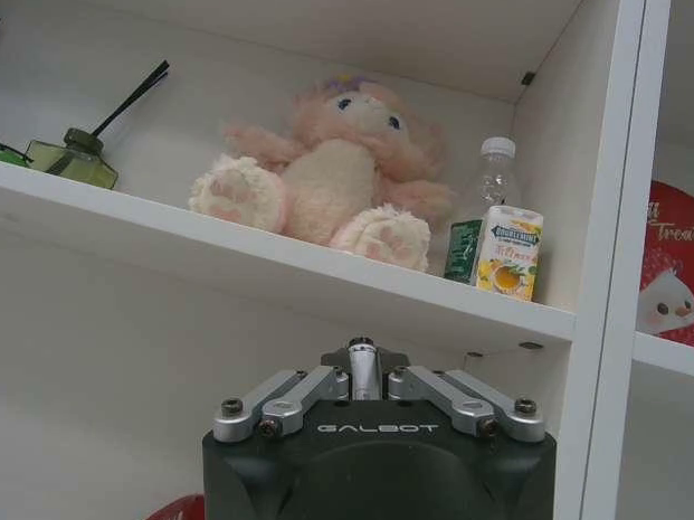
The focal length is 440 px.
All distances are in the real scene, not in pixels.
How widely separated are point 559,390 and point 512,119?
0.41 meters

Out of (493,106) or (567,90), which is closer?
(567,90)

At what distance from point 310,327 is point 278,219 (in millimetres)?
203

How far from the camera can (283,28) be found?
553mm

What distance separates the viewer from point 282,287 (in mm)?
379

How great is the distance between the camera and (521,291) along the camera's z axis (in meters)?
0.32

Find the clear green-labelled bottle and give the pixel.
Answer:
(478, 214)

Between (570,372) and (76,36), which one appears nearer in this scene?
(570,372)

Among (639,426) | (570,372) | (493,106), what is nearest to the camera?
(570,372)

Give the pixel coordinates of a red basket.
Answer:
[174, 513]

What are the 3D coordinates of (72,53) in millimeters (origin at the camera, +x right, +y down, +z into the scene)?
(-377, -284, 589)

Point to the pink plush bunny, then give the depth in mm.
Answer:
(326,180), 418 mm

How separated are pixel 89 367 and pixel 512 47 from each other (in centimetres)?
60.9

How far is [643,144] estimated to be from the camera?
307 millimetres

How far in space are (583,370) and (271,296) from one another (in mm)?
297

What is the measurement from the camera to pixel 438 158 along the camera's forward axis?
52.1cm

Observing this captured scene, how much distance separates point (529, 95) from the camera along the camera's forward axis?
52.7 cm

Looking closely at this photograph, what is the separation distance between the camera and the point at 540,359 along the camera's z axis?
312 millimetres

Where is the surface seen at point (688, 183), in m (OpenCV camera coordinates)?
(0.436, -0.097, 0.559)

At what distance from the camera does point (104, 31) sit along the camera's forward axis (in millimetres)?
597
